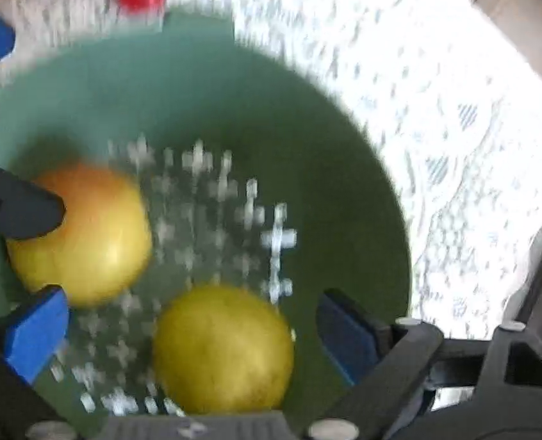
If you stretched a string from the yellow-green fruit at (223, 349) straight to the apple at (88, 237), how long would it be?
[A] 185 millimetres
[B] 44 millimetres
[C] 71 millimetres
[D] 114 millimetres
C

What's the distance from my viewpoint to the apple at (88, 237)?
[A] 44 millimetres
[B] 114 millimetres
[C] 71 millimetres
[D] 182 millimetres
D

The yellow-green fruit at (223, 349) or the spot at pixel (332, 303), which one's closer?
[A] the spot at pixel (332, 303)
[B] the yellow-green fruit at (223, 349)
A

